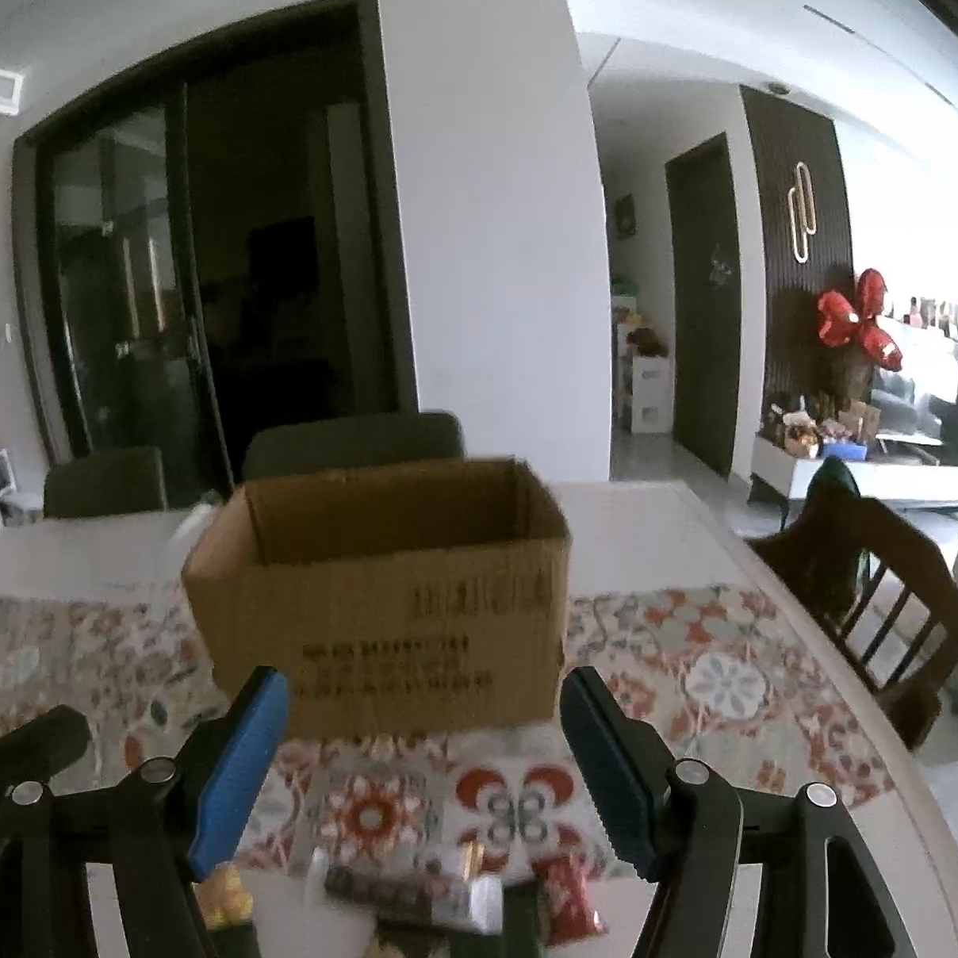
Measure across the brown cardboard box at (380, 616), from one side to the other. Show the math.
Real size ≈ 20.3 cm
Edges: (369, 468), (389, 732)
Size in pixels = √((389 - 369)² + (732 - 468)²) = 265 px
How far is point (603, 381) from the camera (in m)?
1.372
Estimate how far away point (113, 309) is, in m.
1.425
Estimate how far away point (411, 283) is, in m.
1.268
